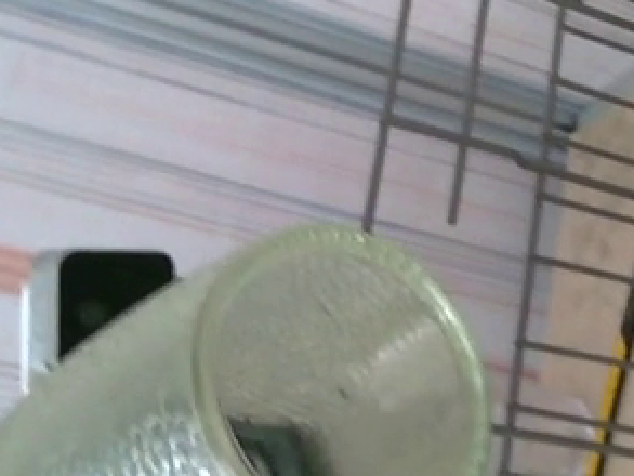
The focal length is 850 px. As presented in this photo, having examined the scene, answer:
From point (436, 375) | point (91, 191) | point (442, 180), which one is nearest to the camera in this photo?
point (436, 375)

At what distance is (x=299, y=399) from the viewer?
0.605 ft

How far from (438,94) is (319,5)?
139 mm

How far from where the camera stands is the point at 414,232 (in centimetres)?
77.7

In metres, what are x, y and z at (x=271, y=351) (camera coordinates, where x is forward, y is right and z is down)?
(0.178, -0.009, 0.024)

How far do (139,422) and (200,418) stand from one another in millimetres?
16

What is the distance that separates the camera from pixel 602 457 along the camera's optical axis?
0.571m

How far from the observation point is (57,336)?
273mm

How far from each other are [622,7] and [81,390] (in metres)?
0.577

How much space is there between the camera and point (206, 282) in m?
0.141

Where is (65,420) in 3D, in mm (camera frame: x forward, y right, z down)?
(159, -45, 33)

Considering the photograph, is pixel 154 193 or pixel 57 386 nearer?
pixel 57 386

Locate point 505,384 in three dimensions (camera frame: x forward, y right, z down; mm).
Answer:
(758, 171, 132)

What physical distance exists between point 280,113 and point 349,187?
0.091m

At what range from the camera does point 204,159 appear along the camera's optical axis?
0.757 meters

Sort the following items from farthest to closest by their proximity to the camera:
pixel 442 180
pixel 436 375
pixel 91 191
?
pixel 442 180
pixel 91 191
pixel 436 375

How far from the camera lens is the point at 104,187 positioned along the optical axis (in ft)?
2.420

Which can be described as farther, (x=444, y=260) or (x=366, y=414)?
(x=444, y=260)

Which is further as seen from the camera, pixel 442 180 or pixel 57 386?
pixel 442 180

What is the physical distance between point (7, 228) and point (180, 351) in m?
0.626

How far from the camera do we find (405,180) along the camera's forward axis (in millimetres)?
785

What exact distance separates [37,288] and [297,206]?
492 mm

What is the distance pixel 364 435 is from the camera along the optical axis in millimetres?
172
